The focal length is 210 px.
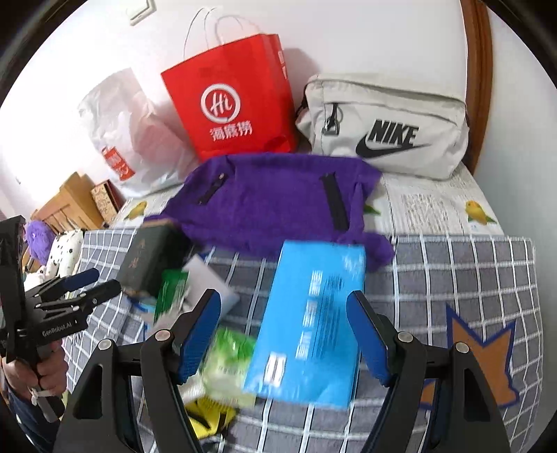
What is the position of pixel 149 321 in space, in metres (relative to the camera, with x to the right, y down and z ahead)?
(-0.178, 0.112, 0.229)

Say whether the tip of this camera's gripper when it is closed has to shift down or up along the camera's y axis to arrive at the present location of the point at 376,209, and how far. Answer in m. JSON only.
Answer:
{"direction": "up", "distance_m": 0.079}

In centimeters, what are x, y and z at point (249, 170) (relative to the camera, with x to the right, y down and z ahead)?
(-6.9, -13.9, 42.8)

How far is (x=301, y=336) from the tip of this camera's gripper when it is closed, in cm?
5.6

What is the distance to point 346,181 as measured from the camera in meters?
0.343

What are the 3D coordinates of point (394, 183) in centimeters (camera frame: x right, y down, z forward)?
(19.9, -9.6, 33.8)

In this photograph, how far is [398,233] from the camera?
0.261 m

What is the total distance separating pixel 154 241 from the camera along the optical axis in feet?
0.882

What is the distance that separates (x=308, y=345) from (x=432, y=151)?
1.218ft

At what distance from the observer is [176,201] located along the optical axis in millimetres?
376

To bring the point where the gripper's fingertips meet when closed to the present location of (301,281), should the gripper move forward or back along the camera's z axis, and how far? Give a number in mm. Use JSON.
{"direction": "forward", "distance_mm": 66}

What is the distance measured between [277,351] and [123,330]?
0.270 m

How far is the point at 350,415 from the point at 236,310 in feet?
0.587

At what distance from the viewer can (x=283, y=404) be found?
16.8cm

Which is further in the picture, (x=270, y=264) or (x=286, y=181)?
(x=286, y=181)

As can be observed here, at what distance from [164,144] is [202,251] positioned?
0.950 feet

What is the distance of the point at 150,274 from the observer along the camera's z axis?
24.2cm

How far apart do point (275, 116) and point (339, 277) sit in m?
0.320

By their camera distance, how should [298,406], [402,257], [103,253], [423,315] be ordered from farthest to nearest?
1. [103,253]
2. [402,257]
3. [423,315]
4. [298,406]

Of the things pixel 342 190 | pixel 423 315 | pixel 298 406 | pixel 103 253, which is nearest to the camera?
pixel 298 406

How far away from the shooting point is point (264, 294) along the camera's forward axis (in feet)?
0.845

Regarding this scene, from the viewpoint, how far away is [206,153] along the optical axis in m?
0.453

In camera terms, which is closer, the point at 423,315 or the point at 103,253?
the point at 423,315

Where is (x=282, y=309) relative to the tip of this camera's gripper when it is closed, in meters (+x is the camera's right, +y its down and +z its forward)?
(-0.002, 0.027, 0.053)

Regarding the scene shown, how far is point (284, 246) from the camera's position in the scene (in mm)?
227

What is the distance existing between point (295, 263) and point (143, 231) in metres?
0.248
